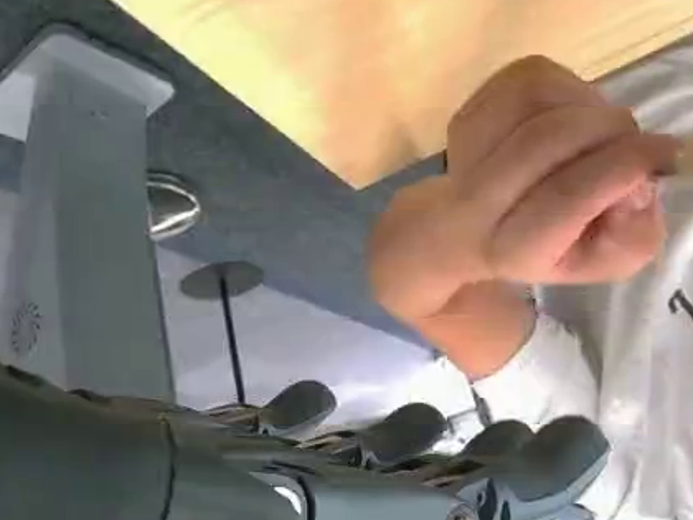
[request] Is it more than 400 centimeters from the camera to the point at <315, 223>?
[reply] No
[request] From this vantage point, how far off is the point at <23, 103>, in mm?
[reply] 1342 millimeters
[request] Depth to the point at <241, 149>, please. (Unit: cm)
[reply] 166.8 centimeters
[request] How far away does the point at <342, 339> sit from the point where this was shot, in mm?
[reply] 2955 millimeters
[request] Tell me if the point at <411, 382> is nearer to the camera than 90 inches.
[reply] No
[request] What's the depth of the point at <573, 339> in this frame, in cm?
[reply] 64.4 centimeters
